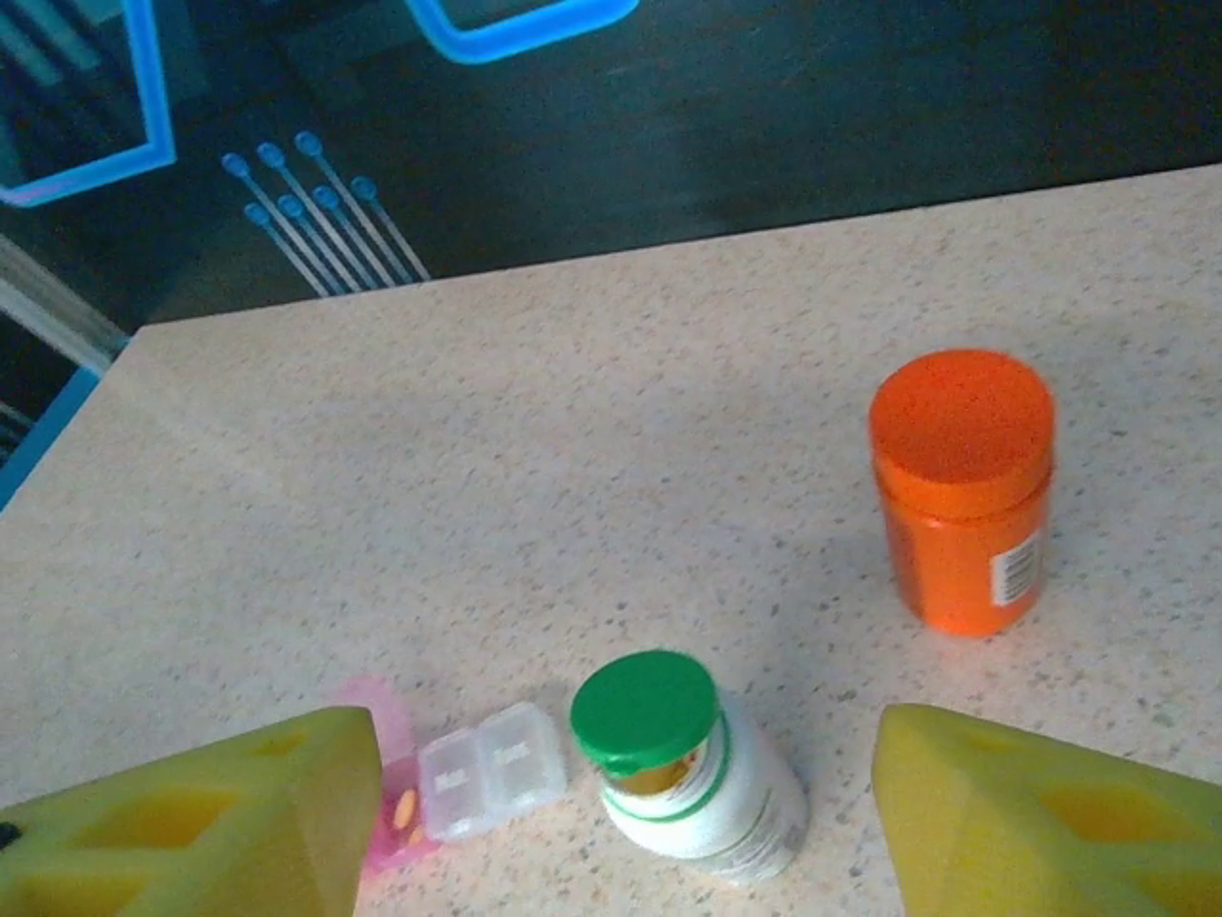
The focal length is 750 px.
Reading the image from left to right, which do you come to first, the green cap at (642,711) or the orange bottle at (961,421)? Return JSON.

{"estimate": "the green cap"}

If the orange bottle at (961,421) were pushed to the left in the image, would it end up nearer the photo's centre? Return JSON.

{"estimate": "yes"}

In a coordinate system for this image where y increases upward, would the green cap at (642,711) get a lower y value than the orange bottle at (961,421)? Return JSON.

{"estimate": "yes"}

